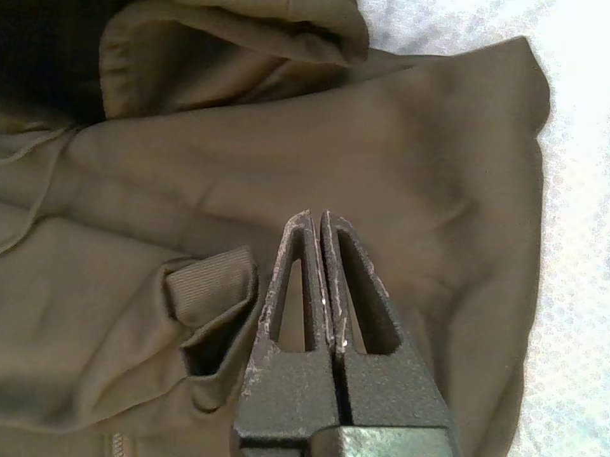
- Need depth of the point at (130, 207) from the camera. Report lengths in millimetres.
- 271 mm.
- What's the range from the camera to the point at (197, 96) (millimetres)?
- 267 mm.
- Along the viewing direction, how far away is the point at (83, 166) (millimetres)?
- 273 mm.
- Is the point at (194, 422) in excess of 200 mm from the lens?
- Yes.
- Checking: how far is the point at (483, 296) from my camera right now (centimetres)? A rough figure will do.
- 22 cm.
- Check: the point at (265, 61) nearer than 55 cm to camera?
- Yes.
